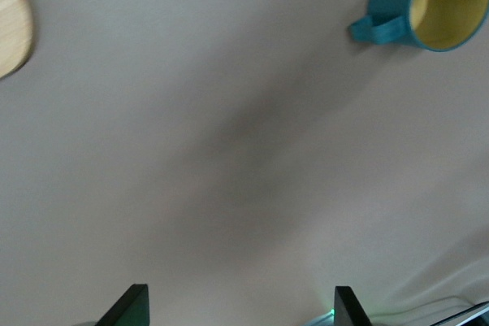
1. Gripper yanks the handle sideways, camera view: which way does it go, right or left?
left
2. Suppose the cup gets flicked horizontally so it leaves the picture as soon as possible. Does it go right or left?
right
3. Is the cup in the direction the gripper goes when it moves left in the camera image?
no
